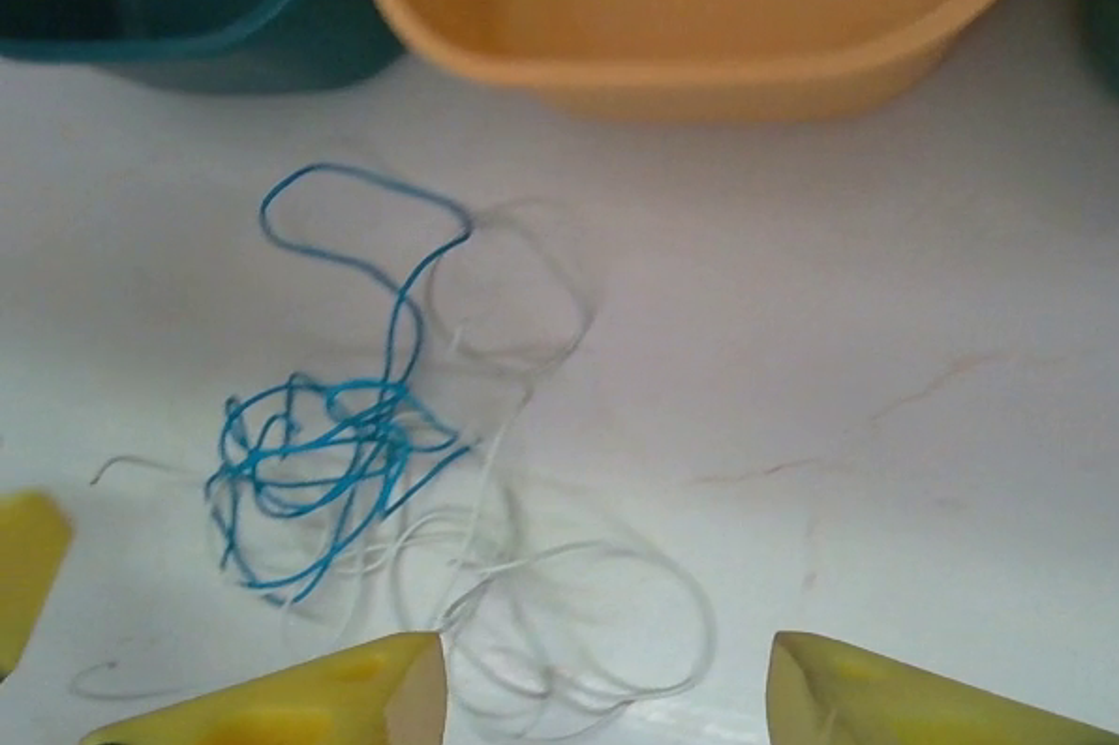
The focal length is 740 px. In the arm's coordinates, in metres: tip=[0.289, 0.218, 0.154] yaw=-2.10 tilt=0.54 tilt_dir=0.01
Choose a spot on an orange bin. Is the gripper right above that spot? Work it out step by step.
Orange bin: at (695, 14)
Spot straight below the gripper: (738, 511)
Error right in the picture: about -0.013 m
Error up in the picture: about 0.150 m
Picture right, in the arm's axes = (cos(yaw), sin(yaw)) = (cos(-2.10), sin(-2.10)) = (-0.505, -0.863)
Picture up, in the arm's axes = (-sin(yaw), cos(yaw)) = (0.863, -0.505)
Move = error right * picture right + error up * picture up = -0.013 * (-0.505, -0.863) + 0.150 * (0.863, -0.505) = (0.136, -0.065) m
New position = tip + move = (0.289, 0.218) + (0.136, -0.065) = (0.425, 0.153) m
Distance to move = sqrt(0.136^2 + (-0.065)^2) = 0.151 m
Lined up (within 0.02 m)? 0.151 >= 0.02, so no
